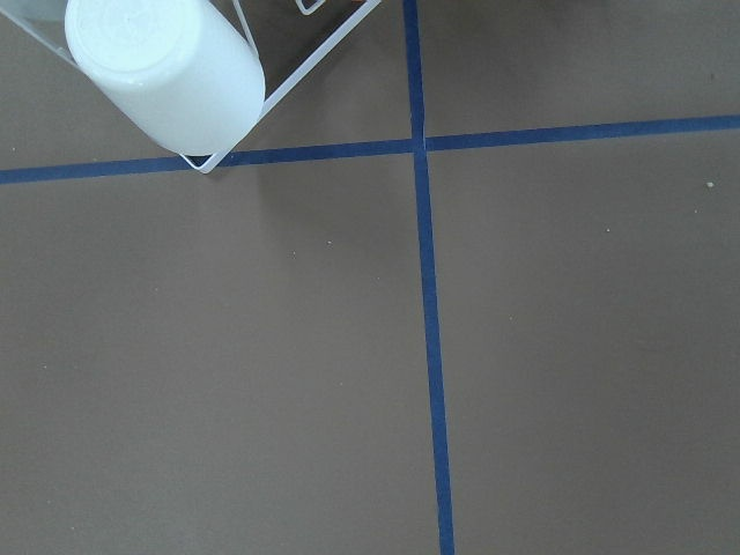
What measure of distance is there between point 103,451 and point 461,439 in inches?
10.10

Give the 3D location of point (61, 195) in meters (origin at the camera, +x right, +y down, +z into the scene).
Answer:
(-0.223, -0.061, 0.387)

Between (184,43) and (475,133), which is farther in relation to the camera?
(475,133)

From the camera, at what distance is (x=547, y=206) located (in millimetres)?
376

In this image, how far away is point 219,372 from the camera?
1.259ft

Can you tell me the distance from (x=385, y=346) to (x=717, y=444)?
0.240 m

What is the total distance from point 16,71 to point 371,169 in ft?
0.882

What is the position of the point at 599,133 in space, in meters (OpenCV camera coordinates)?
(0.160, -0.103, 0.375)

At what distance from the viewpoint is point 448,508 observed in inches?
14.89

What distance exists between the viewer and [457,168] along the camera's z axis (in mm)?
378

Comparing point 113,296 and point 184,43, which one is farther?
point 113,296

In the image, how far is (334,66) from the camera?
0.381 m

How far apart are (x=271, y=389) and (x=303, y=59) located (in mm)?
235

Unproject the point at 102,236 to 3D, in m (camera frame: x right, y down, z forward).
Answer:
(-0.193, -0.032, 0.386)

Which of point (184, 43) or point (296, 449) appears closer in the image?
point (184, 43)

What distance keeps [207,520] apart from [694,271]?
0.385 metres

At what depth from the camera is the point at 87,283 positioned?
0.387m

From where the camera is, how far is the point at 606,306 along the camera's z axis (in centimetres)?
37.5

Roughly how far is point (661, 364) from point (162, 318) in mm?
353

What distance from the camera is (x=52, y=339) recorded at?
38.8 centimetres

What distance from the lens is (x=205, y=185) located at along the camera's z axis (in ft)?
1.260
